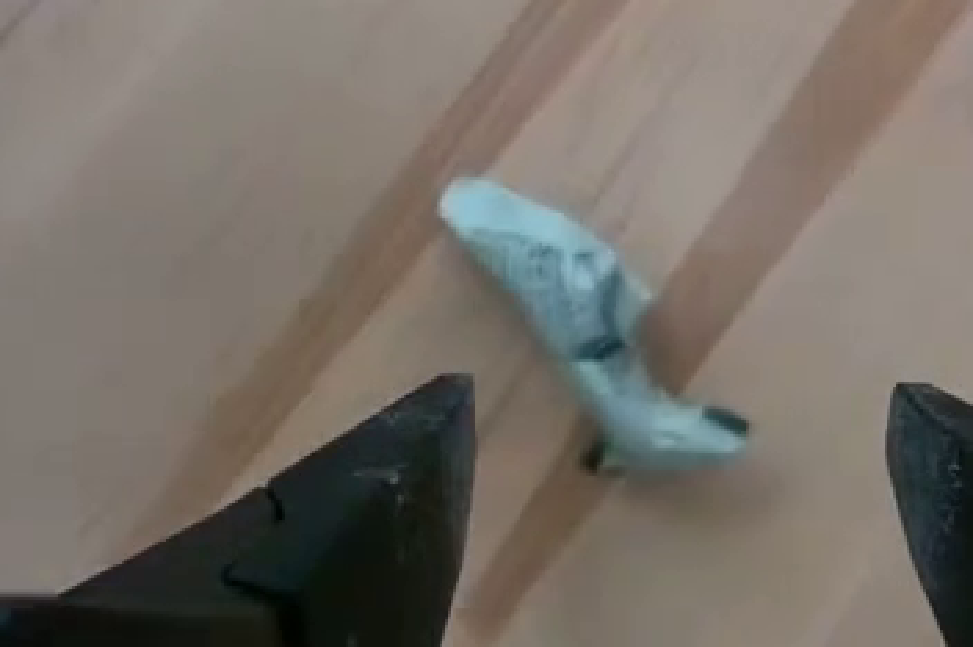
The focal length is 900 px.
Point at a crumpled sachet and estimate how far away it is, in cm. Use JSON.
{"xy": [573, 322], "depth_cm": 13.1}
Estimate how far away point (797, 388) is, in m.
0.149
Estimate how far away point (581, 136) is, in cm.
14.2
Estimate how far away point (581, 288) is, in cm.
13.0
